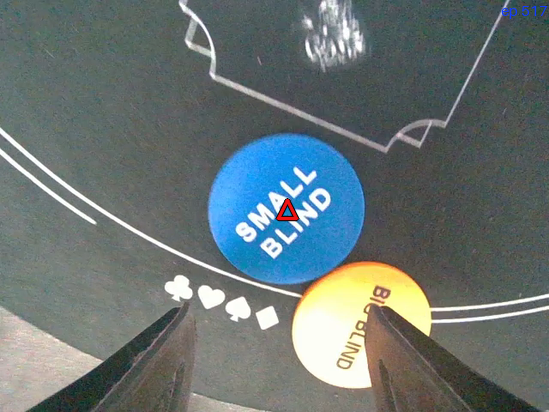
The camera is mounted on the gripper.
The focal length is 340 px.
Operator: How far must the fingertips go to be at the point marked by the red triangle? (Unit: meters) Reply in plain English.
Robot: About 0.034 metres straight-line.
